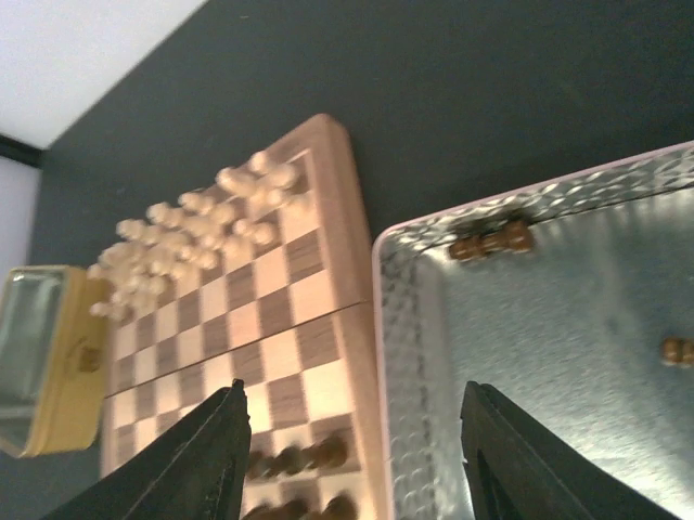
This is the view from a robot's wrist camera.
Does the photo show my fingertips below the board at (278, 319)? yes
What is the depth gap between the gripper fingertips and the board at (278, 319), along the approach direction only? 16.2 cm
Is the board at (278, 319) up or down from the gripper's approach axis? down
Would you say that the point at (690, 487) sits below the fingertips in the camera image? yes
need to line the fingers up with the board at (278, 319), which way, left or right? left
